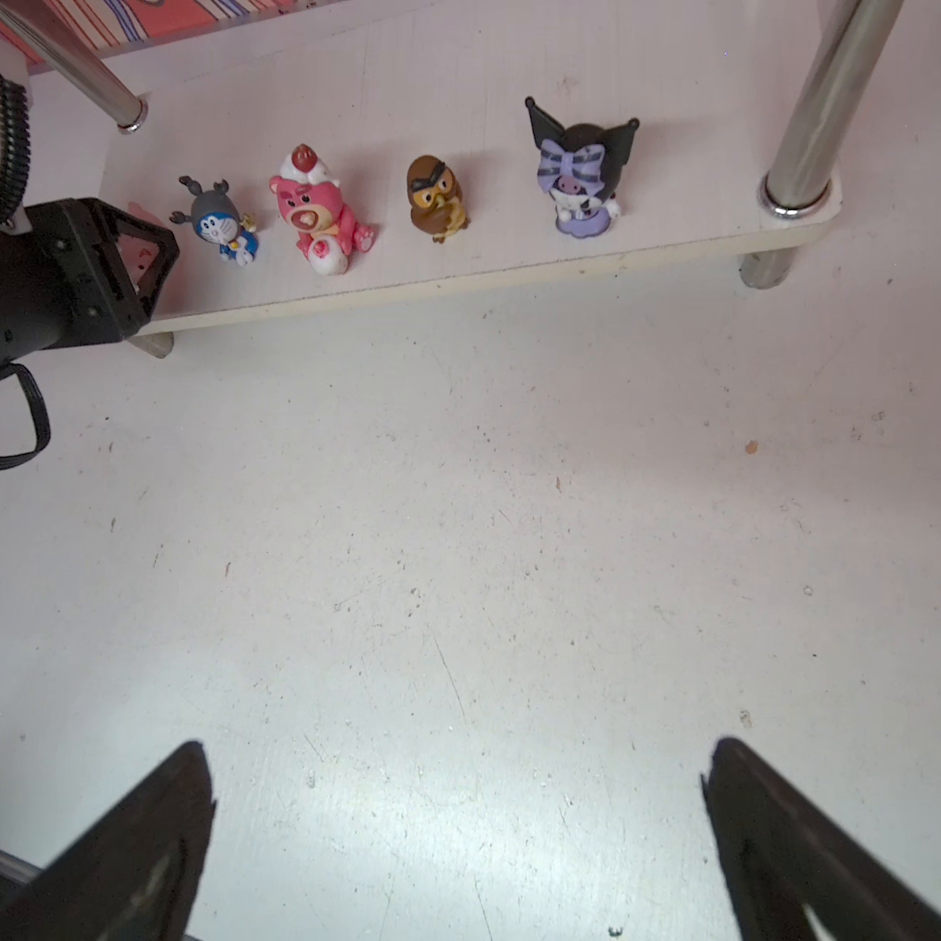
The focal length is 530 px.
Prompt: If the robot shifts sideways to the camera's left, does it go away from or toward the pink bear at (x=319, y=212)?
Response: Toward

Prompt: Would a person facing the camera need to reach to their right to get the pink bear at (x=319, y=212)?
Response: Yes

